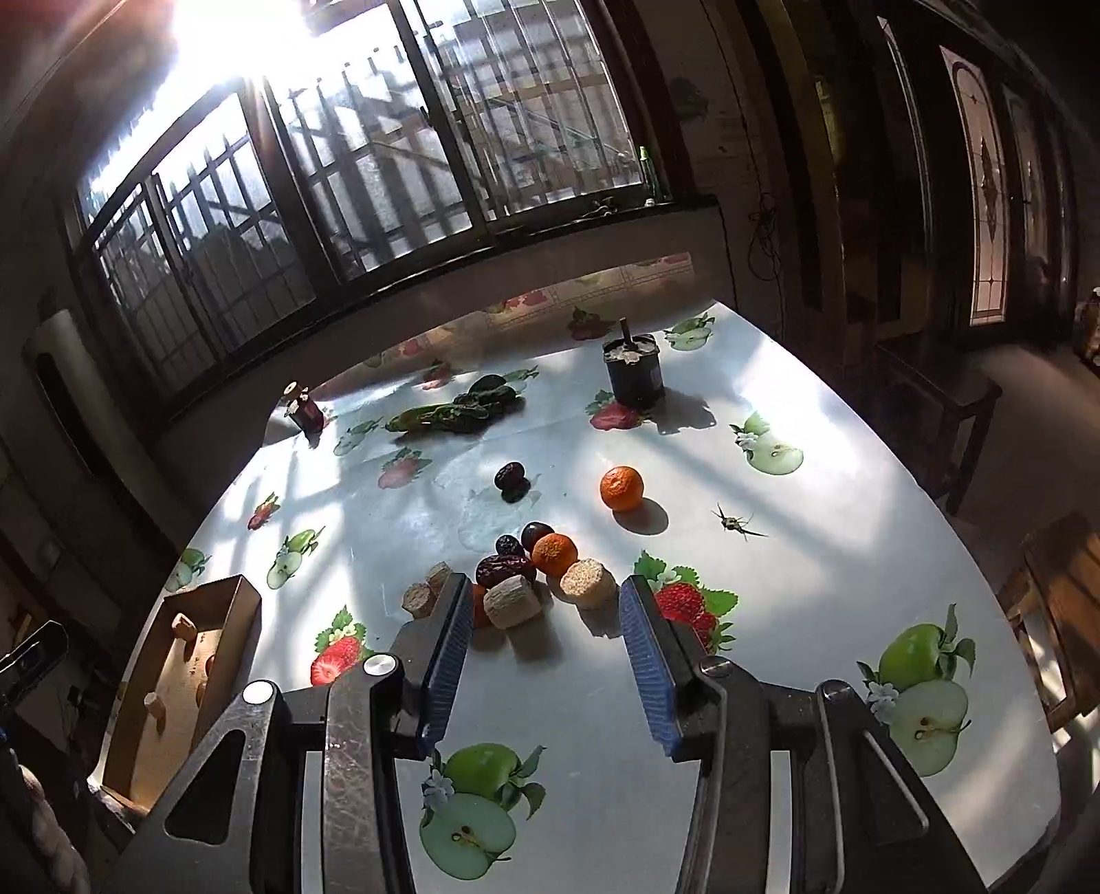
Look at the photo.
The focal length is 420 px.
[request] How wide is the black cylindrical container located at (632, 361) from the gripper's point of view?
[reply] Around 5.5 cm across.
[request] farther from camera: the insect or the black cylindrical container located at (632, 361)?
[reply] Probably the black cylindrical container.
